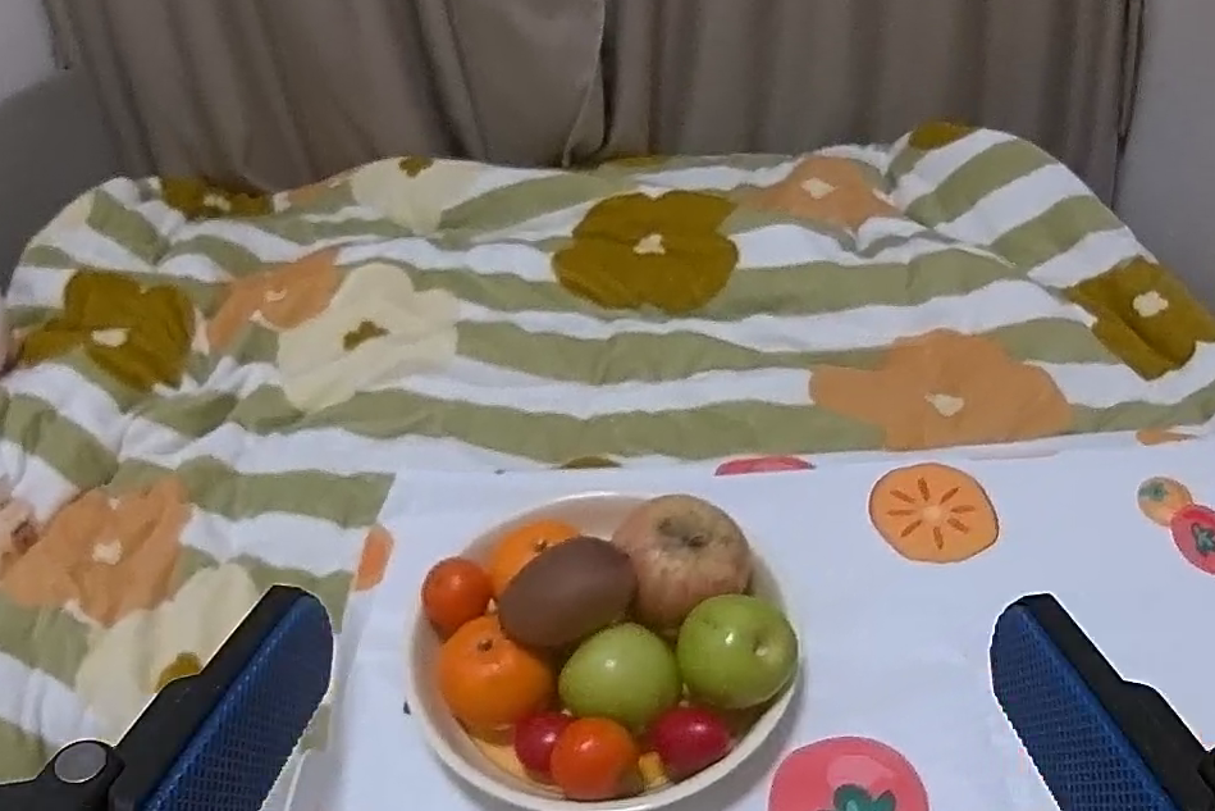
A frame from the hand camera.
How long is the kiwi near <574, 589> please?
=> 6.8 centimetres
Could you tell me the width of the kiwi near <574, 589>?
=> 4.3 centimetres
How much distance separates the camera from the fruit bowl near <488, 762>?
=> 33.5 centimetres
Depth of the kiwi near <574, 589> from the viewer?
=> 34.2 centimetres
